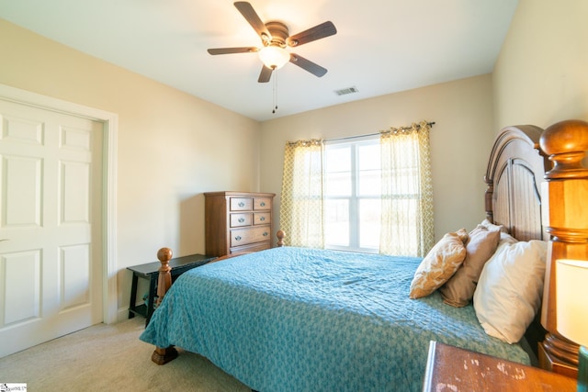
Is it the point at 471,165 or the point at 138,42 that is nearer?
the point at 138,42

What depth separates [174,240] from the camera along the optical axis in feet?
10.3

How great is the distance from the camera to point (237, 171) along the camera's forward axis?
4.11 meters

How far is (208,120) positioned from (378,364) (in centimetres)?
357

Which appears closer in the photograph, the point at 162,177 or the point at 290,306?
the point at 290,306

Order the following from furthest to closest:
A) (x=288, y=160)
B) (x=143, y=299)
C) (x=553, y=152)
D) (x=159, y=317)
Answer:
1. (x=288, y=160)
2. (x=143, y=299)
3. (x=159, y=317)
4. (x=553, y=152)

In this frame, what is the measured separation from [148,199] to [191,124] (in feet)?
3.92

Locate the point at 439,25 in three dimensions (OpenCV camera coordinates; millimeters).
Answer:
(1213, -1424, 2021)

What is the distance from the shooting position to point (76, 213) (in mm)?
2416

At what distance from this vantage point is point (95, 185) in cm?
254

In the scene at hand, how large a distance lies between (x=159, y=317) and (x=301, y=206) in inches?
102

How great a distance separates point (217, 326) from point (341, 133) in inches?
121

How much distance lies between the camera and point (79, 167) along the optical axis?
96.0 inches

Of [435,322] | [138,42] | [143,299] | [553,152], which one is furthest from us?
[143,299]

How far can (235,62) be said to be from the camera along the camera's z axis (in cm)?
257

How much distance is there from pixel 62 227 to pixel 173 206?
41.6 inches

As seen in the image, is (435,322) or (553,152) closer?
(553,152)

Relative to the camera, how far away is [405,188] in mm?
3215

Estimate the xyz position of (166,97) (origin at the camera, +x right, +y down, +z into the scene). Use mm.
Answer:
(-1616, -1249, 3082)

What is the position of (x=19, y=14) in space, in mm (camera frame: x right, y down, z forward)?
(-2158, -1431, 1909)

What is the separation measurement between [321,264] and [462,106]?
8.53ft

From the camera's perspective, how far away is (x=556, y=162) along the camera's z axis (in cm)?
84

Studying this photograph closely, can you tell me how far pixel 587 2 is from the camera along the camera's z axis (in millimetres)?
979
